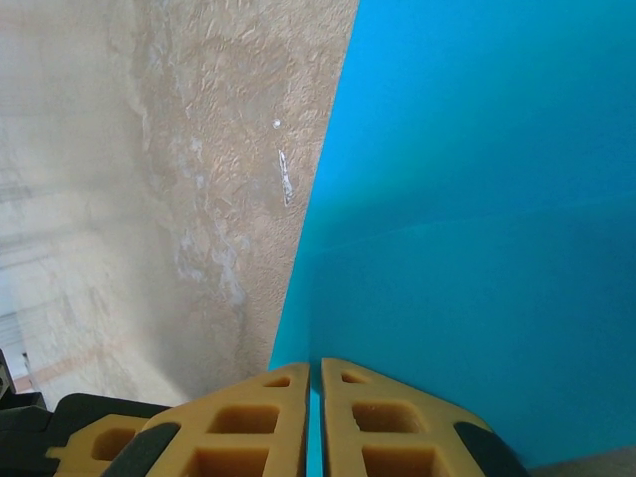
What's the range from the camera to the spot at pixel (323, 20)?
about 7.2 cm

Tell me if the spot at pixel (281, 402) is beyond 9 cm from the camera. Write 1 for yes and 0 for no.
0

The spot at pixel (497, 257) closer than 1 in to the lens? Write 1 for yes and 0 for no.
0

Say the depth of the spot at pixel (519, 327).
about 6.1 cm

